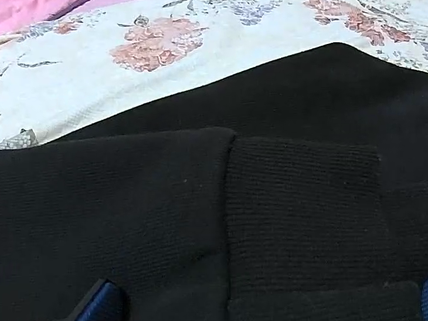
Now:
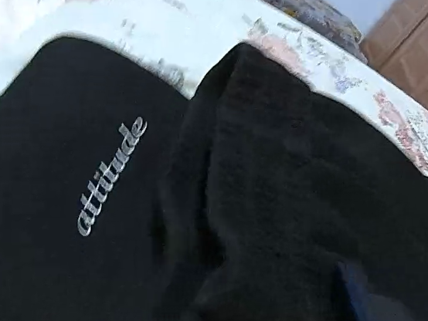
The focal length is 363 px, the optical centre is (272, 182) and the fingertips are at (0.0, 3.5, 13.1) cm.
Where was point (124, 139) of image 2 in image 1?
out of view
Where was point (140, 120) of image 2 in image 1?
out of view
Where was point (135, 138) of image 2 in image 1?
out of view
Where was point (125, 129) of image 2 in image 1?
out of view
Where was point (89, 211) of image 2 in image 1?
out of view
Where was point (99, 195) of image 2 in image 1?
out of view
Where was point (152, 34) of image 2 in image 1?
[17, 109]
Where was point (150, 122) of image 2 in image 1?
out of view
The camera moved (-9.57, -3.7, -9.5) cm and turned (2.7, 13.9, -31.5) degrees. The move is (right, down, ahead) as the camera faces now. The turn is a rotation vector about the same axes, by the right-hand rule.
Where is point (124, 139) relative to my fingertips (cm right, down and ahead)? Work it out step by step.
In image 1: out of view, so can't triangulate
Depth ≈ 16.5 cm
Right of the camera ≈ -7.2 cm
Down from the camera ≈ -2.0 cm
From the fingertips = (right, down, depth) − fingertips = (-7.2, -2.0, 16.5) − (0.0, 3.5, 13.1) = (-7.2, -5.5, 3.4) cm
Between the fingers? no
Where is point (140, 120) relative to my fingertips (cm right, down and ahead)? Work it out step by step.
In image 1: out of view, so can't triangulate
Depth ≈ 17.4 cm
Right of the camera ≈ -6.7 cm
Down from the camera ≈ -3.1 cm
From the fingertips = (right, down, depth) − fingertips = (-6.7, -3.1, 17.4) − (0.0, 3.5, 13.1) = (-6.7, -6.6, 4.3) cm
Between the fingers? no
